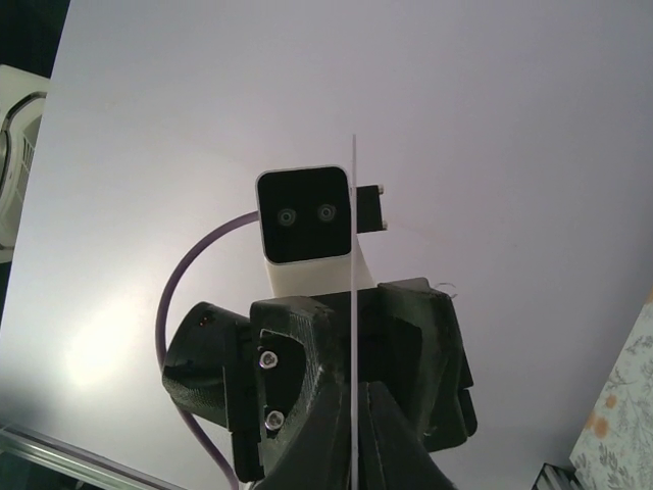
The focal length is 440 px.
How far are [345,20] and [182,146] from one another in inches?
11.91

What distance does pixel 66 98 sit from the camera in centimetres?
68.5

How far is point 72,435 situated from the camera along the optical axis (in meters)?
0.772

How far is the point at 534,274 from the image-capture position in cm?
64.3

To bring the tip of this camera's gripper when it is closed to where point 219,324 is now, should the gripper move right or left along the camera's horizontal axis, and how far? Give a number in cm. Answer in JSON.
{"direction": "left", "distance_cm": 6.9}

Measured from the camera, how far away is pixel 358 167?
25.72 inches

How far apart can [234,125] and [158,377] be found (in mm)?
427

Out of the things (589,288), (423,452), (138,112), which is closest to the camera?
(423,452)

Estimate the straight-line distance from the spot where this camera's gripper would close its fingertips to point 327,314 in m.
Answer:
0.024

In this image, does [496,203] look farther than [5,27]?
No

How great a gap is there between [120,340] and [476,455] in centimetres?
61.4

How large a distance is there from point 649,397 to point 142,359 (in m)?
0.739

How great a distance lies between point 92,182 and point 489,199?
0.609m

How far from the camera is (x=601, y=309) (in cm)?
63.6

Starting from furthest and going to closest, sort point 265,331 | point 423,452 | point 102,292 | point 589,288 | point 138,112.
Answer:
point 102,292 > point 138,112 > point 589,288 > point 265,331 > point 423,452

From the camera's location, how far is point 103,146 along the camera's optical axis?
2.264ft

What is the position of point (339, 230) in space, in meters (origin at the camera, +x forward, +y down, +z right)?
(0.202, -0.007, 0.006)

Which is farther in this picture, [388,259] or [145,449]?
[145,449]

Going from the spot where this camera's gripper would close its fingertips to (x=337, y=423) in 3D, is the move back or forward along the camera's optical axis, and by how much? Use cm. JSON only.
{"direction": "back", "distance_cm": 2.2}

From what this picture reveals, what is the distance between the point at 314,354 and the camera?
0.349 feet

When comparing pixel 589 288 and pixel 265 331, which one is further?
pixel 589 288

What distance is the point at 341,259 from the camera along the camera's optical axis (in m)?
0.203

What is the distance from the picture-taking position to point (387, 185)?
65.1cm

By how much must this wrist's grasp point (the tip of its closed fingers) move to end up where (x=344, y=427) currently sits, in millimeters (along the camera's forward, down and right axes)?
(-19, -3, -4)

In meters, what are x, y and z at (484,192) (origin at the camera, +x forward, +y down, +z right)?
(0.635, -0.078, 0.233)

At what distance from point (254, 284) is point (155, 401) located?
0.273 meters

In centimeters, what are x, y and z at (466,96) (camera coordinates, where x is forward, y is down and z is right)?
(61.9, -21.3, 20.2)
